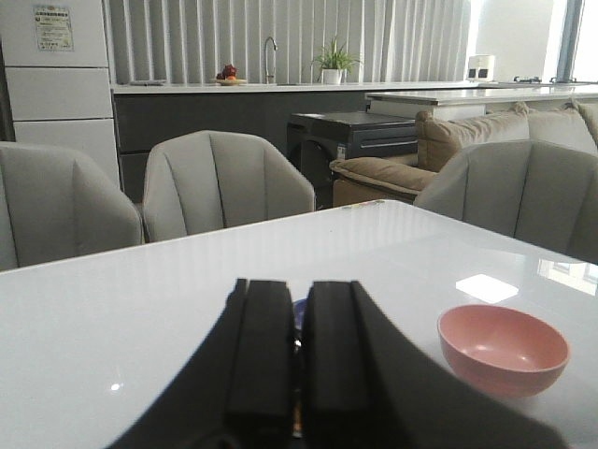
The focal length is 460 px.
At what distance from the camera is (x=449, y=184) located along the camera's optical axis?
45.76 inches

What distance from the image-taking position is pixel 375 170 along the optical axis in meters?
1.923

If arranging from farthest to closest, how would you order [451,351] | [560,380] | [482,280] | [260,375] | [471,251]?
[471,251] → [482,280] → [560,380] → [451,351] → [260,375]

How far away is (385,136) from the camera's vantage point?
2.239m

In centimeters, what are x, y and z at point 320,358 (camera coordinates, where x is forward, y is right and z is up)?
(8.7, 0.4, -2.9)

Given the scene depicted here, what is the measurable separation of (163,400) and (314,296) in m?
0.046

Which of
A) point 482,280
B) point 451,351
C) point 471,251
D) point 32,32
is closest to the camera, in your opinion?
point 451,351

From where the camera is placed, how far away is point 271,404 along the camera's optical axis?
0.074 meters

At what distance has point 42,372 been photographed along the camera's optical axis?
1.733 feet

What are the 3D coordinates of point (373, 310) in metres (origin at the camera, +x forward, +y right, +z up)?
(0.099, 0.016, -0.023)

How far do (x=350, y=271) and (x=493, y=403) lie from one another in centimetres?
72.7

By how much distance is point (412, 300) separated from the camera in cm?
69.8

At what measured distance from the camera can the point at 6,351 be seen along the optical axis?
56.7 cm

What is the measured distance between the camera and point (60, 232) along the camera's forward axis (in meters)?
1.062

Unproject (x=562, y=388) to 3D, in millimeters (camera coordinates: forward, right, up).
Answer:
(512, 292, -205)

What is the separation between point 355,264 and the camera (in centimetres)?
82.5

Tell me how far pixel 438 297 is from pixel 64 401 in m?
0.517

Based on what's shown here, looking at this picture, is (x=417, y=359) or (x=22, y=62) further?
(x=22, y=62)

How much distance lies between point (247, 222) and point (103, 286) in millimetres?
613

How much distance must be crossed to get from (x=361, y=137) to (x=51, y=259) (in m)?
1.472

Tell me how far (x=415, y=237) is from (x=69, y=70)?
2.649m

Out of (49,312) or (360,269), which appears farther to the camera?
(360,269)

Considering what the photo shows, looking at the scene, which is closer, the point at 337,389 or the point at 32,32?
the point at 337,389
